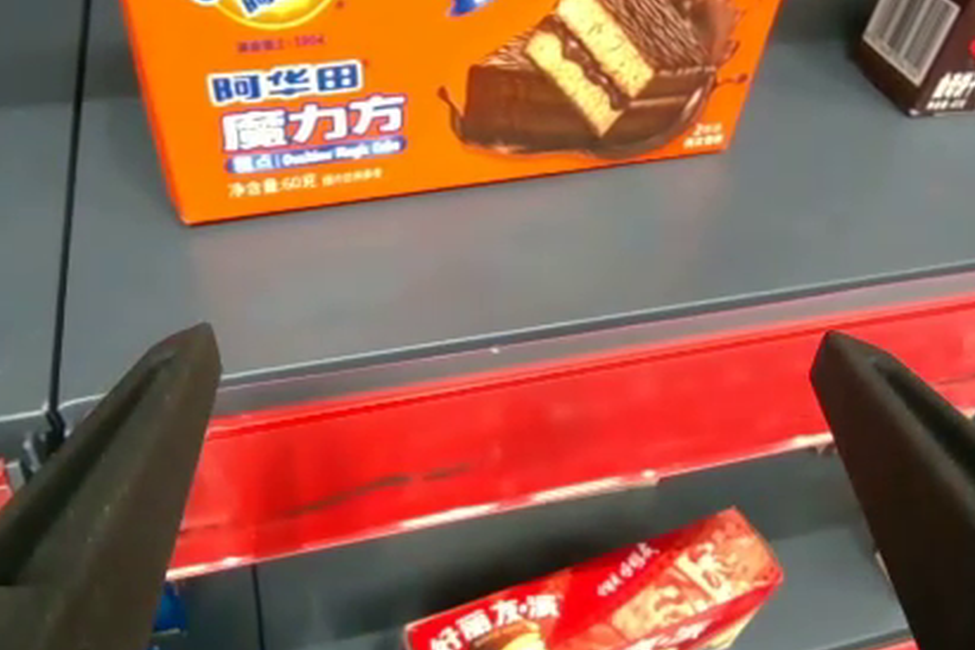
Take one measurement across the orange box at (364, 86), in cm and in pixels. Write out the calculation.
True span: about 17.7 cm
Edge pixels: (143, 86), (748, 86)
Span in pixels = 748 - 143 = 605 px
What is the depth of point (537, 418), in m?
0.210
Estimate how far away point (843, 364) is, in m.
0.115
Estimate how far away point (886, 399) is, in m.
0.104
